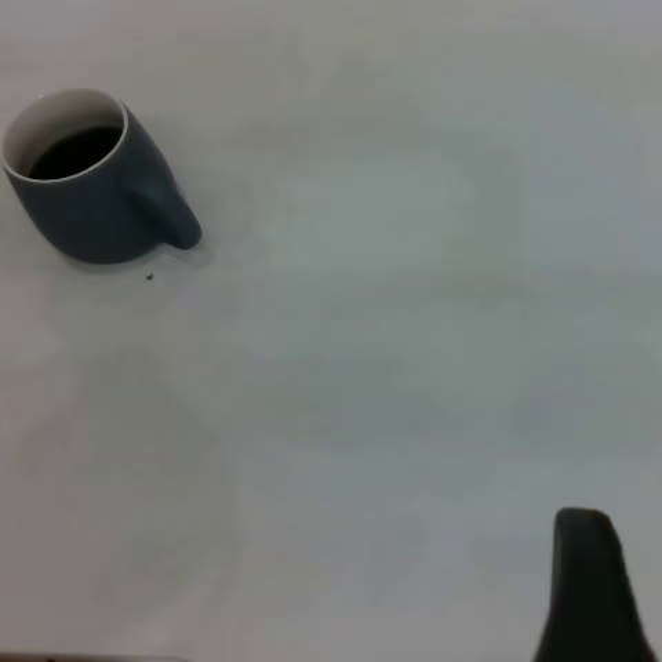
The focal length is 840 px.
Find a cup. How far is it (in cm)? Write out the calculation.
Position in the image: (86, 207)
Endpoints: (34, 222), (158, 147)
Span in pixels = √((158 − 34)² + (222 − 147)²) = 145 px
True span ≈ 8.2 cm
Distance = focal length × true span / span in pixels = 840 × 8.2 / 145 = 47.5 cm
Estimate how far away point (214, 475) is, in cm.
45.1
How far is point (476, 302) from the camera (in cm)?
49.8
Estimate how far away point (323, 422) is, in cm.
46.4
